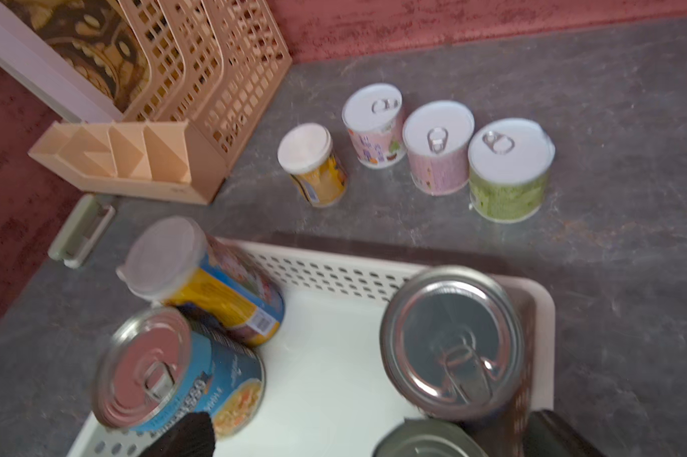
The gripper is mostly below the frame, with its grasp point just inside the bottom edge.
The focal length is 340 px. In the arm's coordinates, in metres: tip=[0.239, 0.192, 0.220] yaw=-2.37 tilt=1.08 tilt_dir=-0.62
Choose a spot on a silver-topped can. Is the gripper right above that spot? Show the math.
Silver-topped can: pixel (450, 337)
Where the gripper would land: (425, 456)
Error right in the picture ≈ 0.020 m
Error up in the picture ≈ 0.058 m
Picture right, in the arm's axes = (cos(yaw), sin(yaw)) = (cos(-2.37), sin(-2.37)) = (-0.717, -0.697)
Picture up, in the arm's axes = (-sin(yaw), cos(yaw)) = (0.697, -0.717)
Move = error right · picture right + error up · picture up = 0.020 · (-0.717, -0.697) + 0.058 · (0.697, -0.717) = (0.026, -0.056) m
Target = tip + move = (0.239, 0.192) + (0.026, -0.056) = (0.265, 0.136) m
Length of the move = √(0.026² + (-0.056)²) = 0.062 m
Lined up (within 0.02 m)? 0.062 ≥ 0.02, so no
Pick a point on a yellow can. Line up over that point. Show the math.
Yellow can: pixel (183, 270)
Where the gripper would land: (425, 456)
Error right in the picture ≈ -0.164 m
Error up in the picture ≈ 0.109 m
Picture right, in the arm's axes = (cos(yaw), sin(yaw)) = (cos(-2.37), sin(-2.37)) = (-0.717, -0.697)
Picture up, in the arm's axes = (-sin(yaw), cos(yaw)) = (0.697, -0.717)
Move = error right · picture right + error up · picture up = -0.164 · (-0.717, -0.697) + 0.109 · (0.697, -0.717) = (0.194, 0.036) m
Target = tip + move = (0.239, 0.192) + (0.194, 0.036) = (0.433, 0.228) m
Length of the move = √(0.194² + 0.036²) = 0.197 m
Lined up to begin with (within 0.02 m)? 0.197 ≥ 0.02, so no
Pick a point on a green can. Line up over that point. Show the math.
Green can: pixel (511, 149)
Where the gripper would land: (425, 456)
Error right in the picture ≈ 0.095 m
Error up in the picture ≈ 0.237 m
Picture right, in the arm's axes = (cos(yaw), sin(yaw)) = (cos(-2.37), sin(-2.37)) = (-0.717, -0.697)
Picture up, in the arm's axes = (-sin(yaw), cos(yaw)) = (0.697, -0.717)
Move = error right · picture right + error up · picture up = 0.095 · (-0.717, -0.697) + 0.237 · (0.697, -0.717) = (0.097, -0.236) m
Target = tip + move = (0.239, 0.192) + (0.097, -0.236) = (0.336, -0.044) m
Length of the move = √(0.097² + (-0.236)²) = 0.255 m
Lined up to begin with (within 0.02 m)? 0.255 ≥ 0.02, so no
